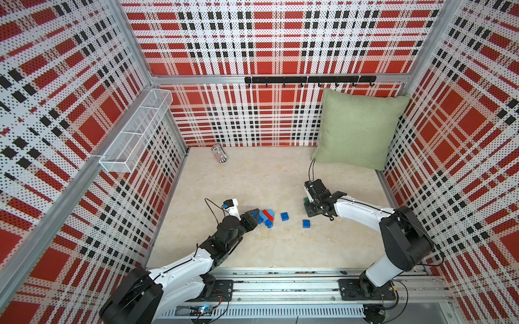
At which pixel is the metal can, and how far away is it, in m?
(218, 150), 1.185 m
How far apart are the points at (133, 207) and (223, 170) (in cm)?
46.0
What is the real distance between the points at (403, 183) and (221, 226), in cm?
91.3
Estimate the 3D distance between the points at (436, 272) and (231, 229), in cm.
84.4
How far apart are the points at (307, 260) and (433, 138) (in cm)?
72.5
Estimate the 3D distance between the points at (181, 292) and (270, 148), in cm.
88.3
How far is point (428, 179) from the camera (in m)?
0.837
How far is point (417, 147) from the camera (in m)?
0.904
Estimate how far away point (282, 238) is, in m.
0.885
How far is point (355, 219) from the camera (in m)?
0.589
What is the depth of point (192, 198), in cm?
101.9
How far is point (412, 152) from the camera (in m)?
0.935
